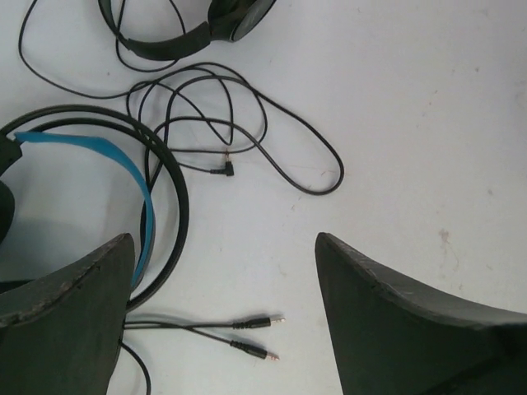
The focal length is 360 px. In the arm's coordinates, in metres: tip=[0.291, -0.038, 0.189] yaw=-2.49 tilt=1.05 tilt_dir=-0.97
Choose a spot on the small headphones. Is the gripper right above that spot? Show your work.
Small headphones: pixel (235, 16)
Where the gripper would land: (210, 249)
Offset right in the picture ≈ 0.018 m
Offset up in the picture ≈ 0.199 m
Picture right, in the arm's axes = (cos(yaw), sin(yaw)) = (cos(-2.49), sin(-2.49)) = (-0.795, -0.606)
Picture up, in the arm's axes = (-sin(yaw), cos(yaw)) = (0.606, -0.795)
Move = offset right × picture right + offset up × picture up = 0.018 × (-0.795, -0.606) + 0.199 × (0.606, -0.795) = (0.106, -0.169) m
Target = tip + move = (0.291, -0.038) + (0.106, -0.169) = (0.397, -0.207) m
Distance to move = √(0.106² + (-0.169)²) = 0.199 m
Lined up (within 0.02 m)? 0.199 ≥ 0.02, so no
